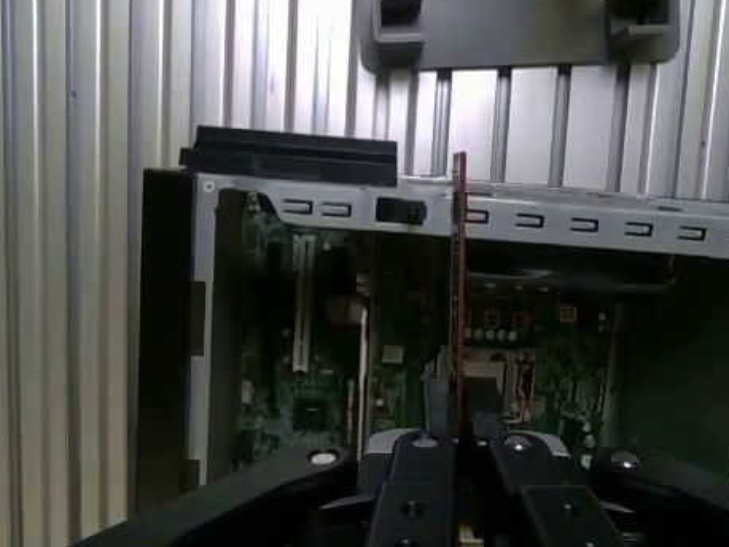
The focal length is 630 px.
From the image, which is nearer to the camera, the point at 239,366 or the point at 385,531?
the point at 385,531

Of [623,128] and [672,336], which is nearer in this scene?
[672,336]

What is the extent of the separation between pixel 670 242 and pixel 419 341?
0.664 ft

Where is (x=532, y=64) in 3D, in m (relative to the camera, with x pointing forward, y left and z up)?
(0.389, -0.108, 0.134)

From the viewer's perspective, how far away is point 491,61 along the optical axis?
390 mm

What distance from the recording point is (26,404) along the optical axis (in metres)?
0.445

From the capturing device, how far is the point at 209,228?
255 mm

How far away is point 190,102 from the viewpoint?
15.91 inches

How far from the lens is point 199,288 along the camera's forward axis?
10.21 inches

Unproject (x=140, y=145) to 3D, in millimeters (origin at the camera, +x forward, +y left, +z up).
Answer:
(411, 144, 83)

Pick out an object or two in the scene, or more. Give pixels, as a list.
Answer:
- thin strip [457,271]

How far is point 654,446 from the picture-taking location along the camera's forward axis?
360 mm

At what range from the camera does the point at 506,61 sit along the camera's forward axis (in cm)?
39.0

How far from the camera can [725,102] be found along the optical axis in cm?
39.2

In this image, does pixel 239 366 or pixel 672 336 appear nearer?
pixel 672 336

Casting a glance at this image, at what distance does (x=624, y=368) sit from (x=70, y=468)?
0.384 meters

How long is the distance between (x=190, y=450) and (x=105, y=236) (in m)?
0.204

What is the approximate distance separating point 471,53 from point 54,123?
0.270 meters
